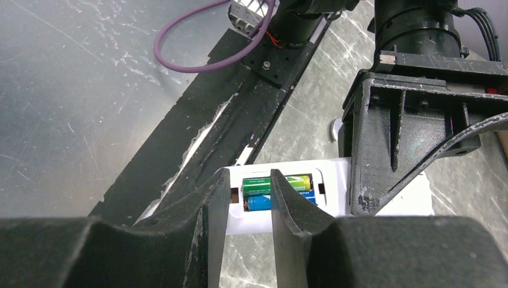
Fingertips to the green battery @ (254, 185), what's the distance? ~0.018m
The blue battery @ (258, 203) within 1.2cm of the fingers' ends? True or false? false
